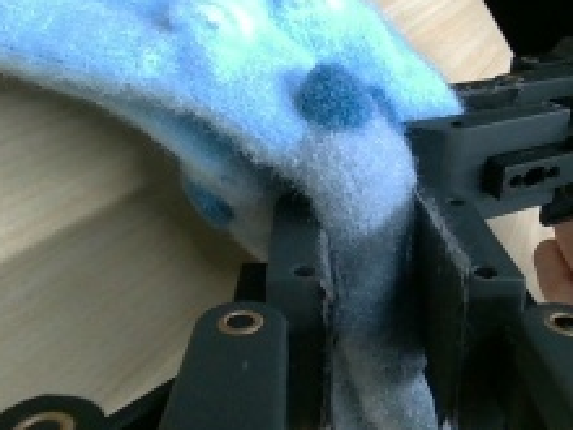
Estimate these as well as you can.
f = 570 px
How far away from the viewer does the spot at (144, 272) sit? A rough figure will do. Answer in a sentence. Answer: Looking through the camera, the spot at (144, 272) is about 12 cm away.
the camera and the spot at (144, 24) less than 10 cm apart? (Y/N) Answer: Y
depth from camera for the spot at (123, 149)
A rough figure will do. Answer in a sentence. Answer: Seen from the camera, the spot at (123, 149) lies at a depth of 13 cm.
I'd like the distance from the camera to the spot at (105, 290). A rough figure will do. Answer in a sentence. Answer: The spot at (105, 290) has a depth from the camera of 11 cm.
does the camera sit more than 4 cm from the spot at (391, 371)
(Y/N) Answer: Y
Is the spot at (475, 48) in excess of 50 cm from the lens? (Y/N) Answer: N
